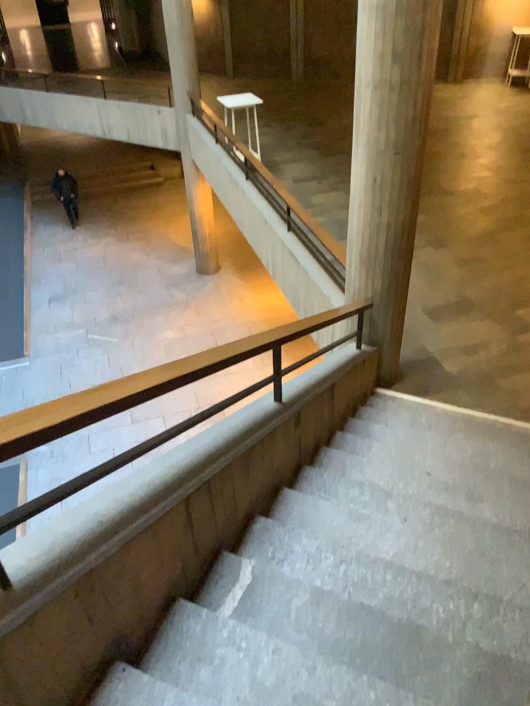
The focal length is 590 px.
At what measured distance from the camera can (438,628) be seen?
2168 millimetres

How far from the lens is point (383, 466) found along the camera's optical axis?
3.56 metres

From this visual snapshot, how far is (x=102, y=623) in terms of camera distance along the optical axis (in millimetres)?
1688

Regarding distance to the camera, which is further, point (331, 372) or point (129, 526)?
point (331, 372)

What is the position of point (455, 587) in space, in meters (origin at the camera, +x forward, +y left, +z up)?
(2.44, -0.80, -1.01)

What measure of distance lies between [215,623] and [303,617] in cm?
33

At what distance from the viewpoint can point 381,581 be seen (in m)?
2.39

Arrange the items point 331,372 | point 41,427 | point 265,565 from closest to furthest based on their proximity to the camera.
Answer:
point 41,427 < point 265,565 < point 331,372

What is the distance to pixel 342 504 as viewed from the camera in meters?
2.98

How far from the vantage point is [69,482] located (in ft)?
5.39

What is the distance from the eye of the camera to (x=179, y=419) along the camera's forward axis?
2.12 meters

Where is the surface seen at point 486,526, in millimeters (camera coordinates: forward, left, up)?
(2980, -1130, -923)

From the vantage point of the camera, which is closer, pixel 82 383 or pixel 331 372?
pixel 82 383

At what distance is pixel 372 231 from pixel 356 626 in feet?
10.3

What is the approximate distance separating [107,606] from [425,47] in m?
3.70

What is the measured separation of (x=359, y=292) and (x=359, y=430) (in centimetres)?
120

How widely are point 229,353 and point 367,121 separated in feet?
8.18

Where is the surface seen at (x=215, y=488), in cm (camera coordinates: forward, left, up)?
(233, 19, -57)

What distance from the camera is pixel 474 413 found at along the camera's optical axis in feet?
15.7

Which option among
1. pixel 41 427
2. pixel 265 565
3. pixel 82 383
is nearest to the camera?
pixel 41 427

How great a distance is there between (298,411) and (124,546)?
1.61m

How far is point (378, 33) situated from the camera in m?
3.74

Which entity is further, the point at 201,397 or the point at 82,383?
the point at 201,397
